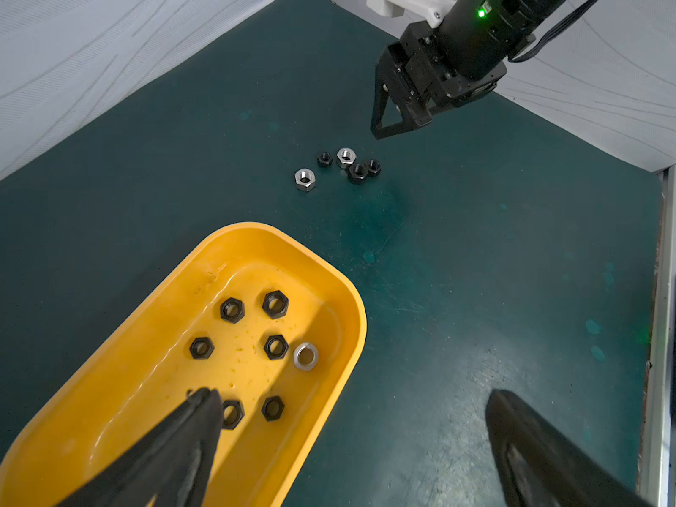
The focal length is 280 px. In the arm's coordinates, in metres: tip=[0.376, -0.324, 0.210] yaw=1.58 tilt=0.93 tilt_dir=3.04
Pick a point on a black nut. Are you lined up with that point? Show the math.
Black nut: pixel (275, 301)
Spot straight below the gripper: (328, 399)
Gap right in the picture ≈ -0.054 m
Gap up in the picture ≈ 0.085 m
Picture right, in the arm's axes = (cos(yaw), sin(yaw)) = (cos(1.58), sin(1.58)) = (-0.009, 1.000)
Picture up, in the arm's axes = (-sin(yaw), cos(yaw)) = (-1.000, -0.009)
Move = gap right · picture right + gap up · picture up = -0.054 · (-0.009, 1.000) + 0.085 · (-1.000, -0.009) = (-0.085, -0.055) m
New position = tip + move = (0.376, -0.324) + (-0.085, -0.055) = (0.291, -0.379) m
Distance to move = √((-0.085)² + (-0.055)²) = 0.101 m
Lined up (within 0.02 m)? 0.101 ≥ 0.02, so no
